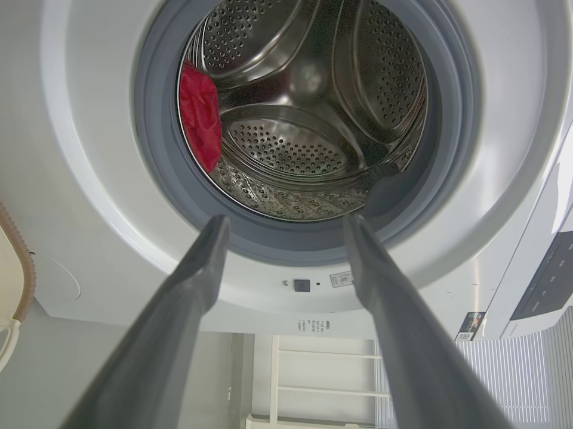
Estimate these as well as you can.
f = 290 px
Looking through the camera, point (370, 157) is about 28.0 in away.
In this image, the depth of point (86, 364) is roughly 25.1 in.
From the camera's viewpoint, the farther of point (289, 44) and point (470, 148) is point (289, 44).
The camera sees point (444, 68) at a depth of 9.9 in.
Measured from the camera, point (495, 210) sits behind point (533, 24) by 3.6 in.
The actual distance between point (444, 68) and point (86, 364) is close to 32.4 in.
